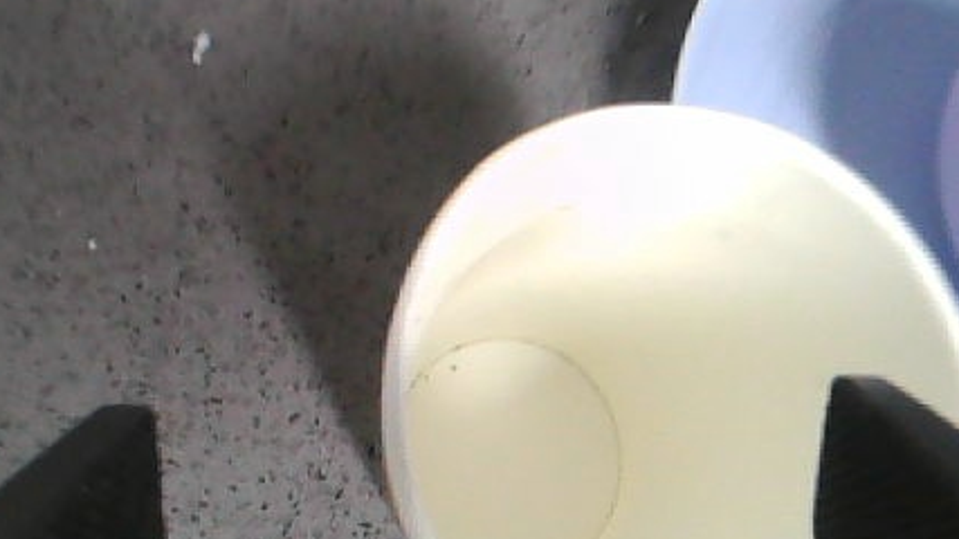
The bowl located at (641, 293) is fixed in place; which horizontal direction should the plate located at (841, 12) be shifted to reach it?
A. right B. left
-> B
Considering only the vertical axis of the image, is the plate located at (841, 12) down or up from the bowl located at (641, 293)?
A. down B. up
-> B
